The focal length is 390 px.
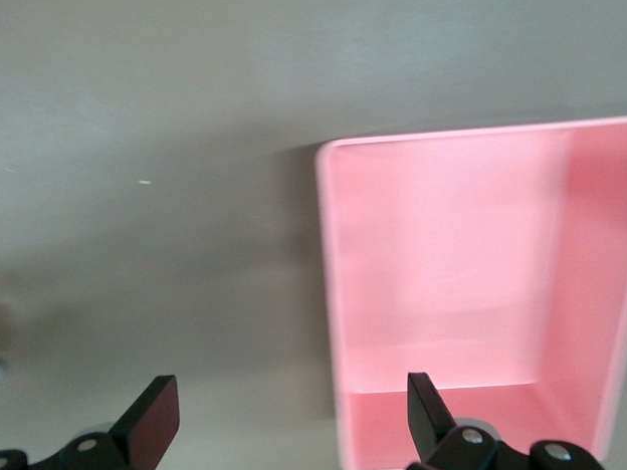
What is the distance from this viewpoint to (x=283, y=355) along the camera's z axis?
1.474 feet

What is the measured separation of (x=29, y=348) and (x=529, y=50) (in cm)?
61.1

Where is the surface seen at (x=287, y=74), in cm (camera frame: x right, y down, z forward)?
(-2.3, -14.2, 34.5)

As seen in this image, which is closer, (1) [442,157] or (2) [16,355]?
(1) [442,157]

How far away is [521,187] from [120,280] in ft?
1.40

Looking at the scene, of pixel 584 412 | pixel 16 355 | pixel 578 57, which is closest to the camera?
pixel 578 57

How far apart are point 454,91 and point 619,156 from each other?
138mm

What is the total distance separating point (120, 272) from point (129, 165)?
0.392 ft

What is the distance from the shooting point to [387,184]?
1.235 feet

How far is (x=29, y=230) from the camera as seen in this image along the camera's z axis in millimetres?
405

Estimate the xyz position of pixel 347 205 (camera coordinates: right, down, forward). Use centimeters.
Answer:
(3.3, -2.9, 38.5)

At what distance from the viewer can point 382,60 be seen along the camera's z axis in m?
0.34

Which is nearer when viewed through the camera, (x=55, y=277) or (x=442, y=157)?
(x=442, y=157)

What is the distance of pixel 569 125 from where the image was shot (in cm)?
27.5

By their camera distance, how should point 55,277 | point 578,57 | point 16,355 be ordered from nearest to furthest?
point 578,57 < point 55,277 < point 16,355

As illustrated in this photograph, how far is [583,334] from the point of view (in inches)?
13.91

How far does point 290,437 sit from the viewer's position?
19.47 inches

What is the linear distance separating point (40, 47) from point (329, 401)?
46.7 cm

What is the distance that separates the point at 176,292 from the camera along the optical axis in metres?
0.42

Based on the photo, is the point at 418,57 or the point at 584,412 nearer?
the point at 418,57

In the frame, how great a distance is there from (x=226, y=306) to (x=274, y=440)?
0.20m

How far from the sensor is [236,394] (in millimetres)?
472

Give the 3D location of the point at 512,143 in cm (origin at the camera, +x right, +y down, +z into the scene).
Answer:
(18.6, -8.6, 35.8)
